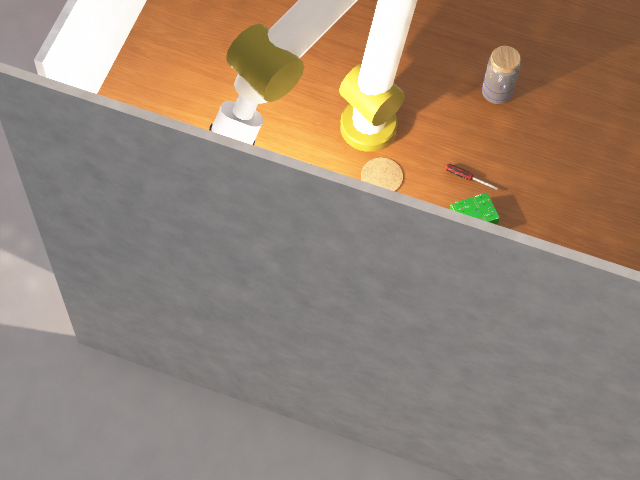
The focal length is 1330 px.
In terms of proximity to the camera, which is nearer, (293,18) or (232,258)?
(293,18)

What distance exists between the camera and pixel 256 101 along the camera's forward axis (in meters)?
2.542

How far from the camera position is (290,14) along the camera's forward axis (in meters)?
2.498

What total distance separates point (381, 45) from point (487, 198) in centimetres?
45.6

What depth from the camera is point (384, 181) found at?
3068 millimetres

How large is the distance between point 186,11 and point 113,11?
0.807 feet

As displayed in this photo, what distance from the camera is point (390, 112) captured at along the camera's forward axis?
3.011 m

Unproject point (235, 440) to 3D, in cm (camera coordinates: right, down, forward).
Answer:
(-23.1, 54.9, 362.8)

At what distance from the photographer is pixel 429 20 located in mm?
3287

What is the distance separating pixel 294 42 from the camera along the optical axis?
8.165 ft

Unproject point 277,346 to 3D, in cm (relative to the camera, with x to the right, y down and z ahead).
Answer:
(-10.4, 26.0, 323.8)

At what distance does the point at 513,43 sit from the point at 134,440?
1469mm

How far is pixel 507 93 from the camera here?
10.293ft

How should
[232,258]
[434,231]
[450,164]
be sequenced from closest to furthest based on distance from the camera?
[434,231] < [232,258] < [450,164]

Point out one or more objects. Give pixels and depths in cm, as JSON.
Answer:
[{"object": "screwdriver", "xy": [465, 175], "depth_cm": 306.7}]

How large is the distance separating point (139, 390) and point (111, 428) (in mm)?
131

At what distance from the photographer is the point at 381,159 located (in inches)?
121.85

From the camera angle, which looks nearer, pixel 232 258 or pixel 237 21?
pixel 232 258
